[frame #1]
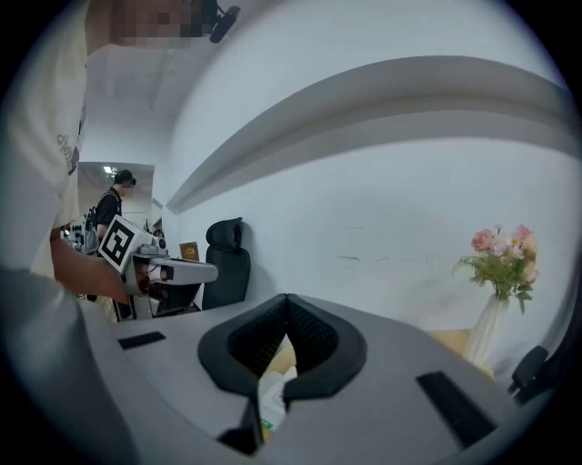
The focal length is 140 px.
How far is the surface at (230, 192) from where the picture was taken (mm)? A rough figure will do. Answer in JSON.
{"estimate_mm": 775}
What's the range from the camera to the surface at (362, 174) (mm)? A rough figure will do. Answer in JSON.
{"estimate_mm": 376}
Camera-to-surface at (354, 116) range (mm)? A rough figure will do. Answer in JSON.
{"estimate_mm": 356}
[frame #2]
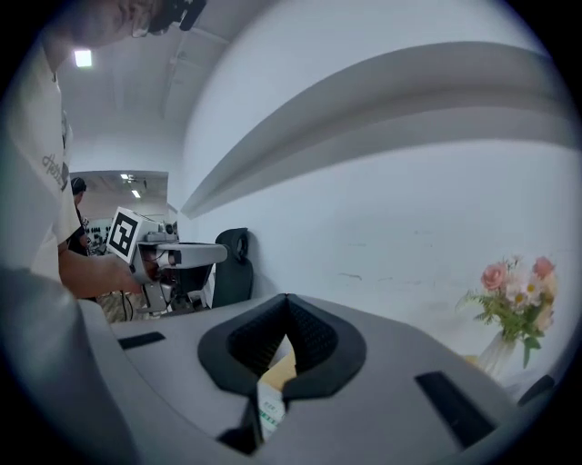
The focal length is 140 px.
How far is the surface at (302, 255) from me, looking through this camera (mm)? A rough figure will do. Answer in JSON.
{"estimate_mm": 516}
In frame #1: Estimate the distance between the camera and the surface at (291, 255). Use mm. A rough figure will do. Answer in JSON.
{"estimate_mm": 558}
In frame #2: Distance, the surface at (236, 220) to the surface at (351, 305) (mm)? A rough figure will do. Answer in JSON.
{"estimate_mm": 767}
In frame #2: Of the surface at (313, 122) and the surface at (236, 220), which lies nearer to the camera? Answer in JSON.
{"estimate": "surface at (313, 122)"}
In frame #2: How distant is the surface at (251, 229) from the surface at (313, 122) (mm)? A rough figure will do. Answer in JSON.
{"estimate_mm": 564}
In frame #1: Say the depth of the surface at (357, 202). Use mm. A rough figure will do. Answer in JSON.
{"estimate_mm": 394}
